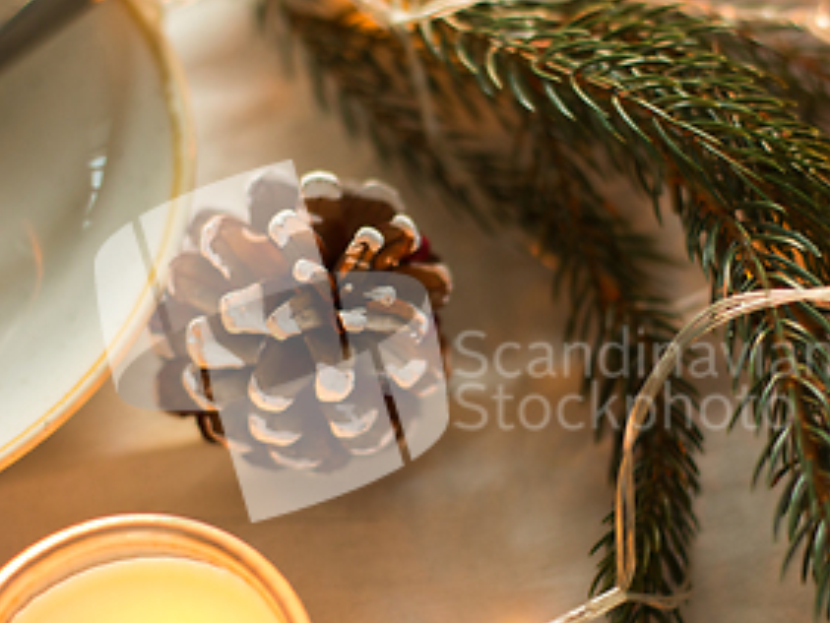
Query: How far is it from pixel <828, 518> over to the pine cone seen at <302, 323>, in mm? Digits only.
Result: 104
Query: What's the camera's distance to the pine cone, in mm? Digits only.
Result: 264
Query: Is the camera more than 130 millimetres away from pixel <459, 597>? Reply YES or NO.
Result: YES
